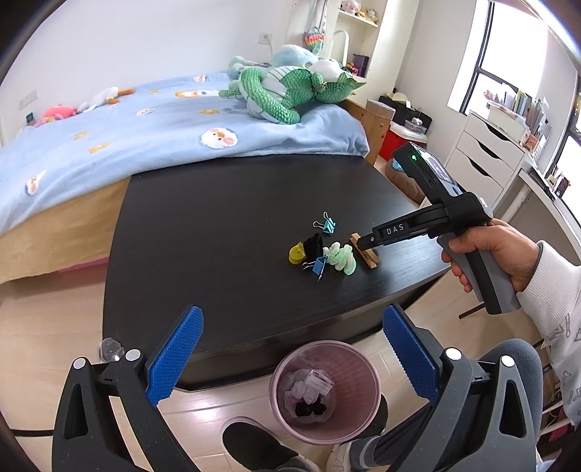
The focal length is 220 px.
Query: farther from camera: the spot at pixel [226, 83] or the spot at pixel [391, 105]? Format: JSON
Result: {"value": "spot at pixel [391, 105]"}
Query: Which of the two, the spot at pixel [347, 253] or the spot at pixel [342, 57], is further from the camera? Format: JSON
Result: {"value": "spot at pixel [342, 57]"}
Query: What is the distance between the spot at pixel [226, 83] and the spot at pixel [462, 184], measured point to point in metres? No need to be exact. Format: JSON
Result: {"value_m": 1.37}
Query: By what amount is the spot at pixel [462, 184] deeper than the spot at pixel [324, 231] in metres? No need to be exact. Format: JSON
Result: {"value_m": 0.48}
